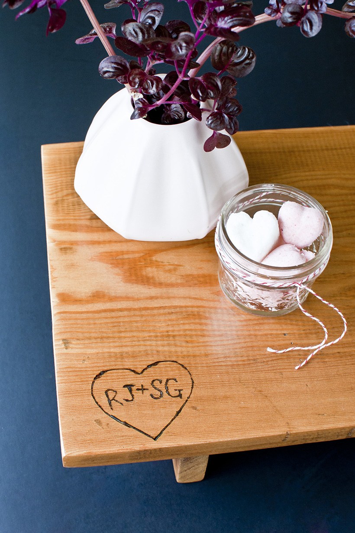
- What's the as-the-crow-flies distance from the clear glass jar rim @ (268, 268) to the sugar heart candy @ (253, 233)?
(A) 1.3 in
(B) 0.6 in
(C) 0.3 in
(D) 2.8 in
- (A) 1.3 in
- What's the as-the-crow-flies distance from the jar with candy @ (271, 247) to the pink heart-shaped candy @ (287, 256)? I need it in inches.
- 0.6 in
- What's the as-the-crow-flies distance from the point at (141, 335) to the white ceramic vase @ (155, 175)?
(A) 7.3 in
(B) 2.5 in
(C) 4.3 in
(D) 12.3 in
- (C) 4.3 in
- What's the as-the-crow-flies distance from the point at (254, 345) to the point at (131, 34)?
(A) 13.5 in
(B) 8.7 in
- (B) 8.7 in
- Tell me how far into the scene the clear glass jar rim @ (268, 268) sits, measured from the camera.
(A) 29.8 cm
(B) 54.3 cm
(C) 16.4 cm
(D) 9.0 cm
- (B) 54.3 cm
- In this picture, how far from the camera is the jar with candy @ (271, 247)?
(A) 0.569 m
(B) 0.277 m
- (A) 0.569 m
